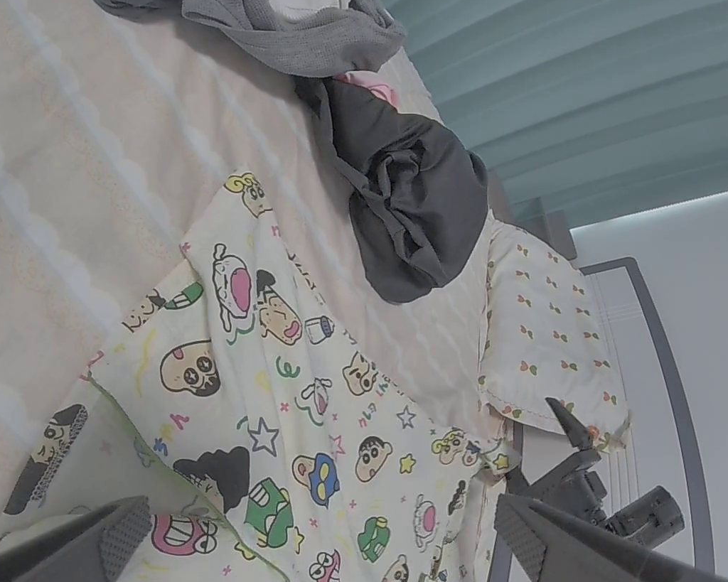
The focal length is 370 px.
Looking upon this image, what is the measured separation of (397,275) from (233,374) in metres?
0.262

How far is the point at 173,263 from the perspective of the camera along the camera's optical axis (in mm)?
230

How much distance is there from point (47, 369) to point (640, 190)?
72.82 inches

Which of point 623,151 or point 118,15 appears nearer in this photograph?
point 118,15

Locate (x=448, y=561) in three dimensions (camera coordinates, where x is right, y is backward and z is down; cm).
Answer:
(12.8, -43.3, 37.2)

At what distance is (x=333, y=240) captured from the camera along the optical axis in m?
0.412

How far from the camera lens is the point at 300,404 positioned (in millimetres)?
292

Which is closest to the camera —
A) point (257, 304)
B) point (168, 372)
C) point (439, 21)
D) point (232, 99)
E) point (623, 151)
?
point (168, 372)

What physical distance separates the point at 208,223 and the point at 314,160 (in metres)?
0.194

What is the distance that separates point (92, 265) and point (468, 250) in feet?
1.264

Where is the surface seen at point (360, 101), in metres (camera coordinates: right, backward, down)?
(-0.001, -0.383, -0.207)

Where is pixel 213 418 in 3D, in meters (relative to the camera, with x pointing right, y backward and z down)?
(-0.099, -0.221, 0.084)

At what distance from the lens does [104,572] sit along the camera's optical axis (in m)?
0.056

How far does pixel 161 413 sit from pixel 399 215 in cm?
30.9

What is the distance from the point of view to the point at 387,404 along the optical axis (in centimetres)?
40.1

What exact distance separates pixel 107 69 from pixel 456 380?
0.620 metres

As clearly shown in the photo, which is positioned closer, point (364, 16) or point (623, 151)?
point (364, 16)

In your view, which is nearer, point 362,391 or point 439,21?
point 362,391

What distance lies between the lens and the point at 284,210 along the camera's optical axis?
35.1 cm

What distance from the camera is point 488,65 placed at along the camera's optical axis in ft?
3.847

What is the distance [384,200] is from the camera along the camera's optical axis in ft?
1.359

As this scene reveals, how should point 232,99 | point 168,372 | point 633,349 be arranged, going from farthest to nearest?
point 633,349 → point 232,99 → point 168,372

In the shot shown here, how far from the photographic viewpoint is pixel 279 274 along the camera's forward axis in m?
0.307
